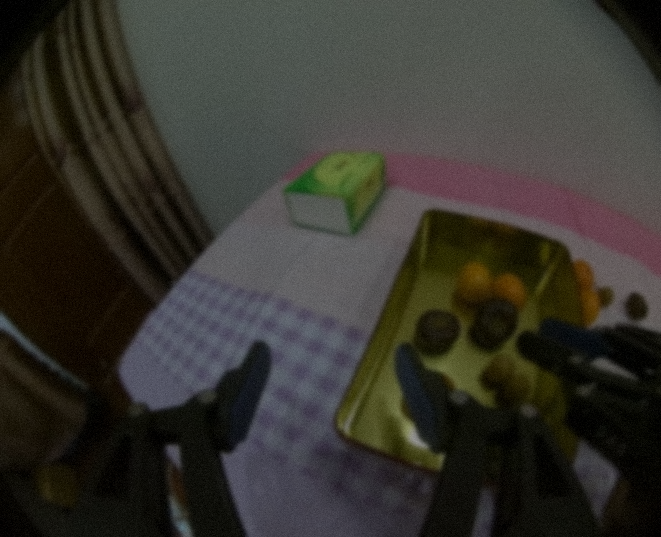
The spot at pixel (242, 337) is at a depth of 24 centimeters.
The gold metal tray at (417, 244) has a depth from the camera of 24 centimeters.
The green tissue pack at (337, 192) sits 28 centimeters from the camera.
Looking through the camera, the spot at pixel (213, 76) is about 45 centimeters away.
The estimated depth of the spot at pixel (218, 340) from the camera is 25 centimeters.
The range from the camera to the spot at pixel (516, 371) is 17 centimeters.
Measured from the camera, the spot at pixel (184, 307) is 29 centimeters away.
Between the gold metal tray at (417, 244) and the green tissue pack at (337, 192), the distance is 11 centimeters.
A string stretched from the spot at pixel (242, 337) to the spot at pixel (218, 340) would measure 3 centimeters.
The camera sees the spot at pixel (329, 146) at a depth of 52 centimeters.
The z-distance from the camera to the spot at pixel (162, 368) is 24 centimeters.
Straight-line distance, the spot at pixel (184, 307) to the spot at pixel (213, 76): 60 centimeters.
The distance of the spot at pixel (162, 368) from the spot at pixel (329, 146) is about 53 centimeters.
